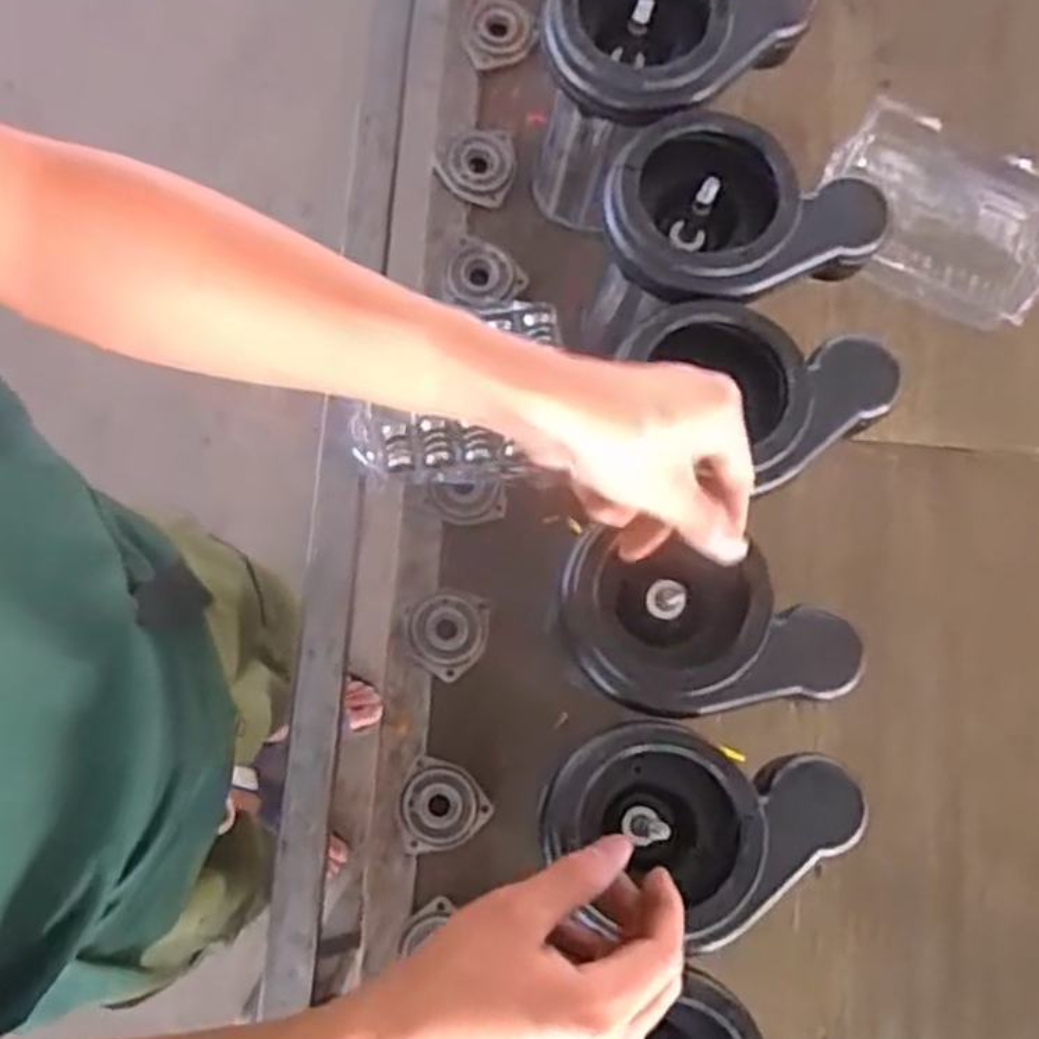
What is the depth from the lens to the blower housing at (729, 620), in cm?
51.5
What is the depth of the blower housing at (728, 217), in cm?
57.4
